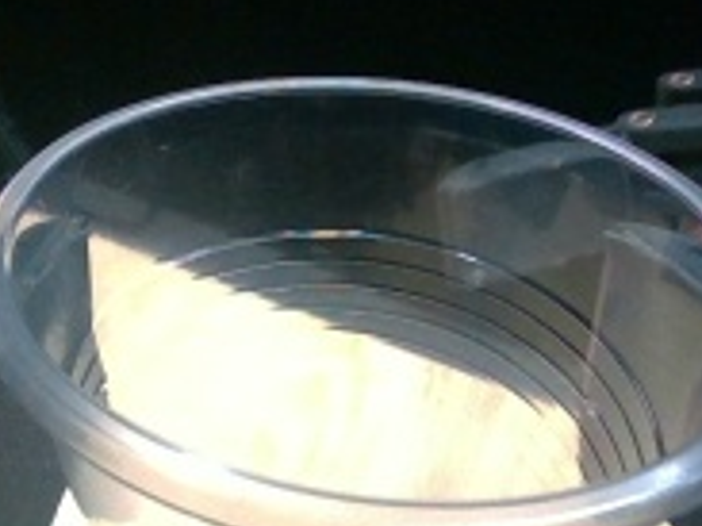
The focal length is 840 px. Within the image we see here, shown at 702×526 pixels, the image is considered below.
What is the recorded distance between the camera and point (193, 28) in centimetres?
123.1

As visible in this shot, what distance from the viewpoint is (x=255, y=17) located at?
3.880ft

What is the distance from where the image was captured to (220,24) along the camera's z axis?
1.211 metres

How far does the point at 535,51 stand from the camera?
3.437 ft

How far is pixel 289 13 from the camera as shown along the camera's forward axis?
1.159 meters

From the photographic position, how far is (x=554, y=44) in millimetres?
1034

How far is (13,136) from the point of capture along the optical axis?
1.386 metres
